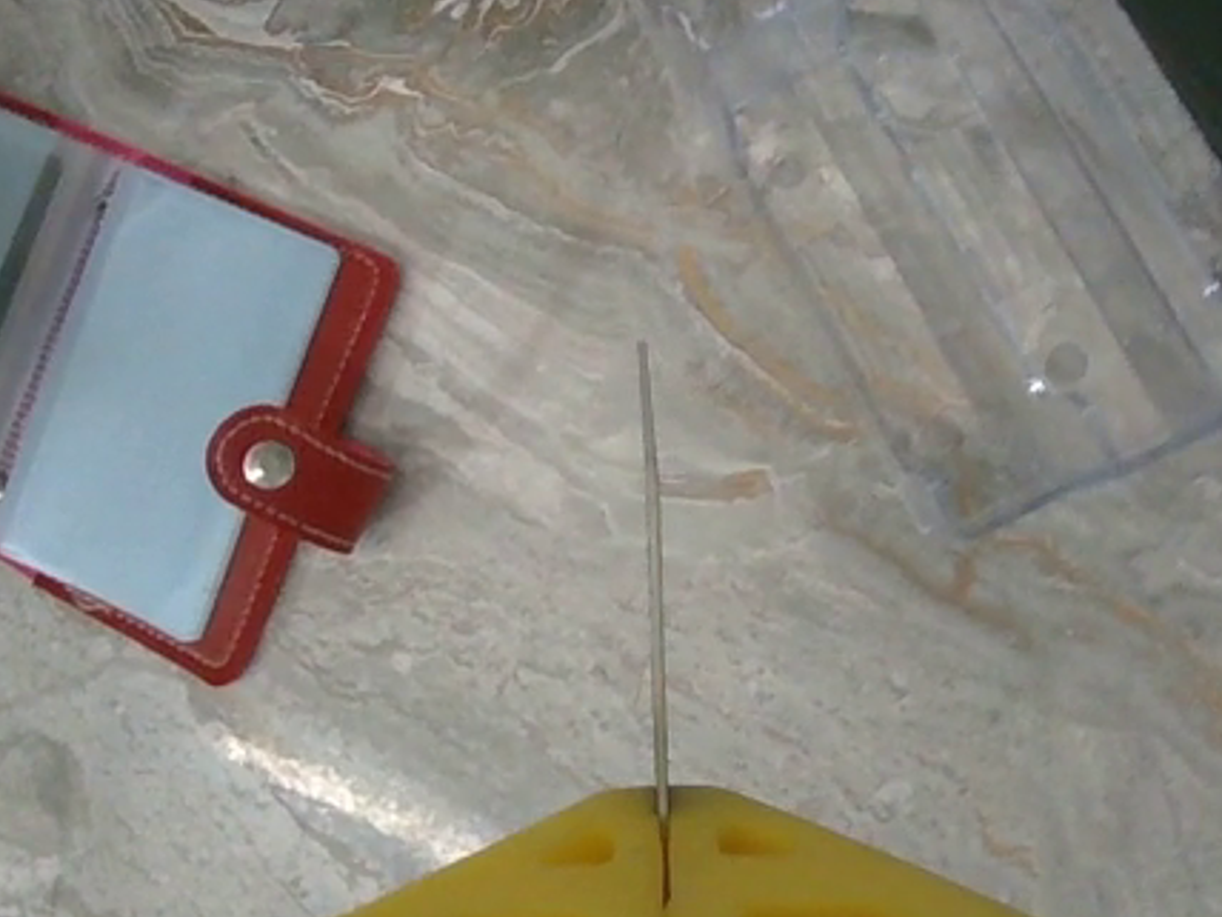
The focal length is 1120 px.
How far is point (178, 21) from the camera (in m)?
0.266
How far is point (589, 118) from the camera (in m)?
0.240
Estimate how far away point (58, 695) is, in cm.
26.4
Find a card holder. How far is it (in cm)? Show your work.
Location: (127, 358)
Edges: (6, 559), (172, 167)
Size in pixels = √((172 − 6)² + (559 − 167)²) = 426 px
True size ≈ 10.1 cm
Distance = focal length × true size / size in pixels = 1120 × 10.1 / 426 = 26.6 cm
